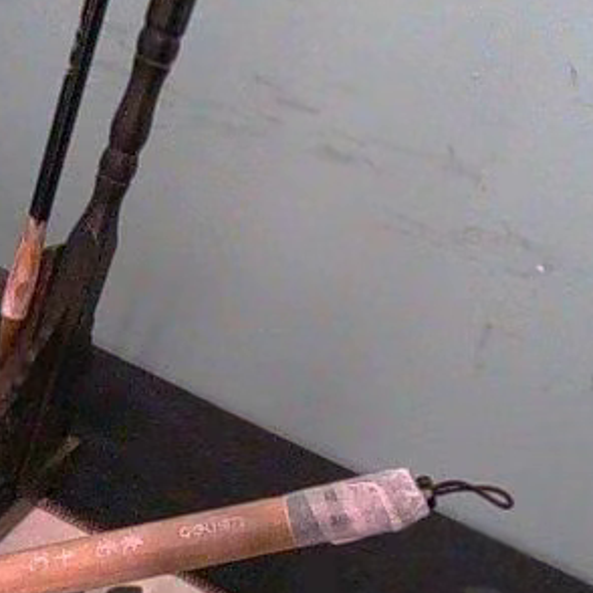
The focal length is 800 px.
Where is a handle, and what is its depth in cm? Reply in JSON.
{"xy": [378, 503], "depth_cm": 18.9}
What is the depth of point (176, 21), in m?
0.244
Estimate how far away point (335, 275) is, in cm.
44.1
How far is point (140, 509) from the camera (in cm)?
37.2
